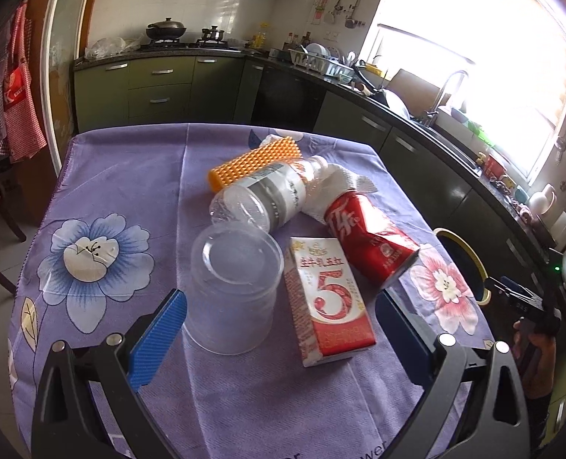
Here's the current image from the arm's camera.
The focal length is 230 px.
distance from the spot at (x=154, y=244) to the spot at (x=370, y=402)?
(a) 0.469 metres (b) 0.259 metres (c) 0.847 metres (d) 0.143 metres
(b)
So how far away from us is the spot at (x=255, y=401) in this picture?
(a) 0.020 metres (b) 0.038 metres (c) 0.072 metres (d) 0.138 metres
(d)
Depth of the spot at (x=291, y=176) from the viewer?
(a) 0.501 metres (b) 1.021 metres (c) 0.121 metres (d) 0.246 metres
(d)
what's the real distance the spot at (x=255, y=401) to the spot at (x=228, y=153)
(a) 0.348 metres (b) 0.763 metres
(a)
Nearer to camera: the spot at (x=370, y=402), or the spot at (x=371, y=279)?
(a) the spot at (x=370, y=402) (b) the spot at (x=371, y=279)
(a)
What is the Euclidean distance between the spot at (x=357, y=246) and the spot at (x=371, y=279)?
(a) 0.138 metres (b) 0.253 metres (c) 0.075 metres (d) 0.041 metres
(d)
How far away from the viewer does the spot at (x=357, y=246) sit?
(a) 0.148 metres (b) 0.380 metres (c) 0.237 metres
(c)
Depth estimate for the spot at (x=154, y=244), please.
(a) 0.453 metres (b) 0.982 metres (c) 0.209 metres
(c)
